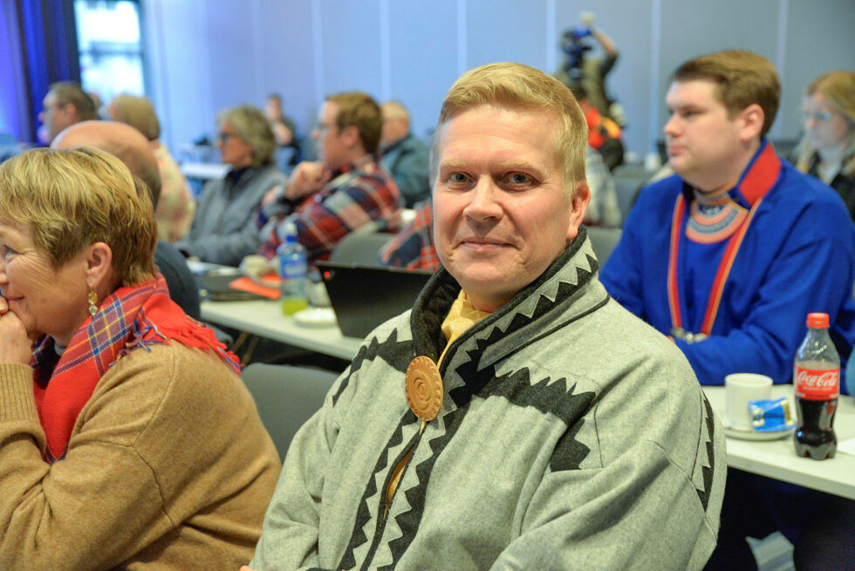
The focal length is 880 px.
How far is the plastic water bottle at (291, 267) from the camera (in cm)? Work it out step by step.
Opposite edges: (288, 220), (295, 313)
Physical span ≈ 32.3 cm
Apparent span = √((295 − 288)² + (313 − 220)²) = 93 px
Distance = focal length × physical span / apparent span = 880 × 32.3 / 93 = 305.6 cm
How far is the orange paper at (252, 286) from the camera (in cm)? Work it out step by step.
Opposite edges: (229, 285), (279, 289)
Physical span ≈ 19.1 cm
Apparent span = √((279 − 229)² + (289 − 285)²) = 50 px
Distance = focal length × physical span / apparent span = 880 × 19.1 / 50 = 336.2 cm
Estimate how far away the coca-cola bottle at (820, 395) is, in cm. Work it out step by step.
Opposite edges: (816, 312), (816, 460)
Physical span ≈ 27.2 cm
Apparent span = 460 − 312 = 148 px
Distance = focal length × physical span / apparent span = 880 × 27.2 / 148 = 161.7 cm
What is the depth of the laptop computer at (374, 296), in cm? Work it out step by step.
Opposite edges: (318, 267), (431, 275)
Physical span ≈ 31.5 cm
Apparent span = √((431 − 318)² + (275 − 267)²) = 113 px
Distance = focal length × physical span / apparent span = 880 × 31.5 / 113 = 245.3 cm
